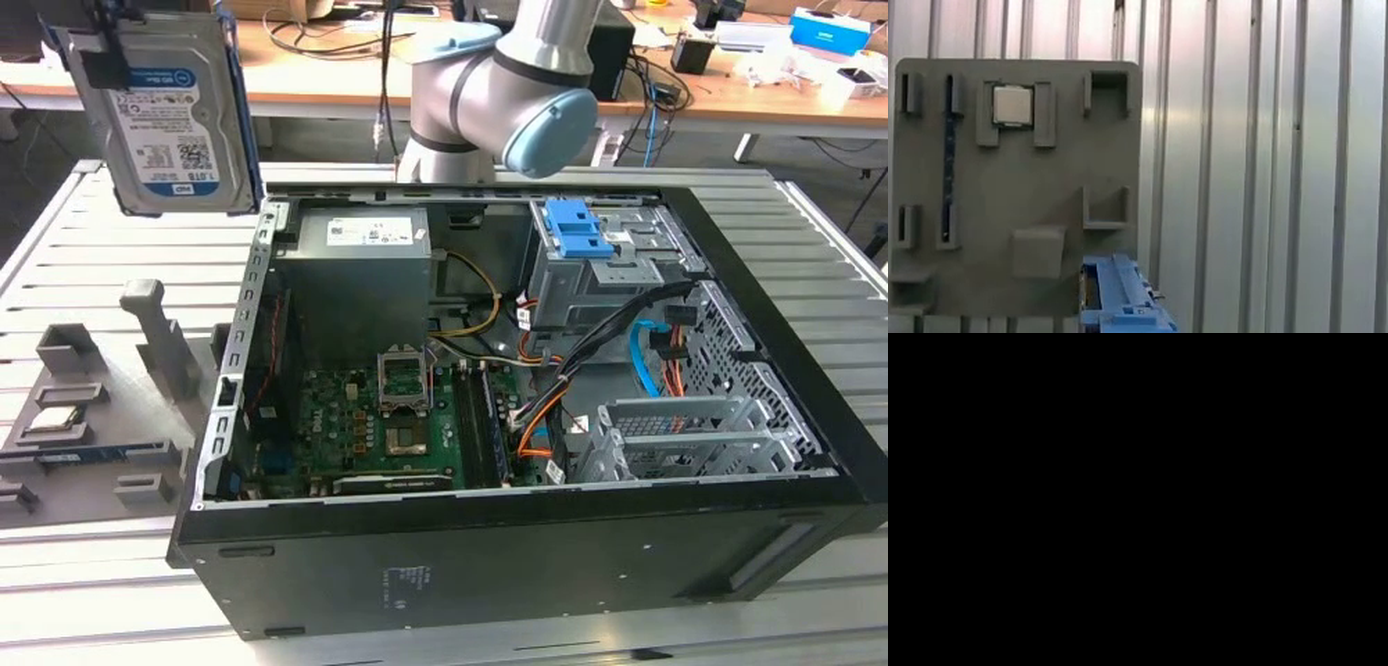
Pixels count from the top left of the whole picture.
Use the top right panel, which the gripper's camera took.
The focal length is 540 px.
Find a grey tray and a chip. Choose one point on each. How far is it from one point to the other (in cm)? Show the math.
Grey tray: pixel (1015, 188), depth ~ 45.4 cm
Chip: pixel (1014, 104), depth ~ 44.7 cm
Offset across the image ~ 7.0 cm
Depth offset = 45.4 - 44.7 = 0.7 cm
Straight-line distance = sqrt(offset across the image**2 + depth offset**2) = sqrt(7.0**2 + 0.7**2) = 7.0 cm
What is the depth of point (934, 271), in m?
0.449
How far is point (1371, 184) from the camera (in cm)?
46.8
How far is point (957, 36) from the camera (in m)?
0.466
